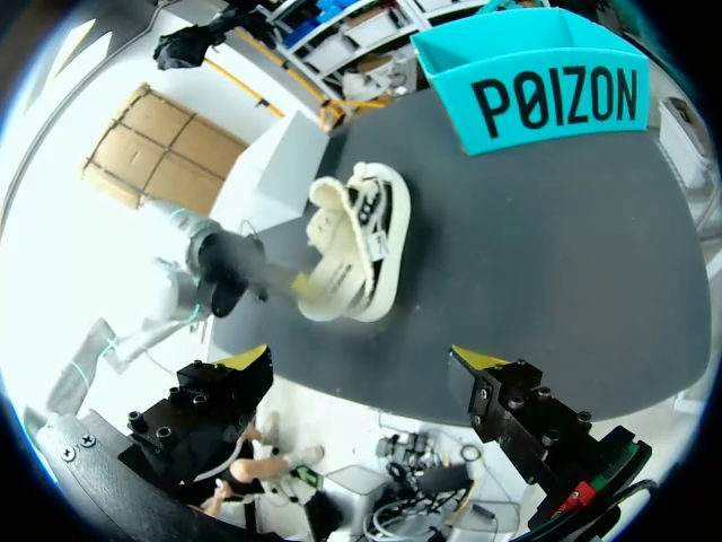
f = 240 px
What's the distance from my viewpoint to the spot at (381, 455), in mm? Approx. 766mm
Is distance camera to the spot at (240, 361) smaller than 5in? Yes
